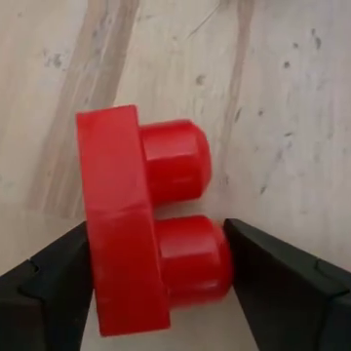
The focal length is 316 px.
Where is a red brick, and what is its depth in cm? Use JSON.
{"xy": [143, 219], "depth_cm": 8.5}
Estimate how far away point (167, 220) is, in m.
0.096
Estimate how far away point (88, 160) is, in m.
0.088
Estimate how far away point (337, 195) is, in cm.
10.4
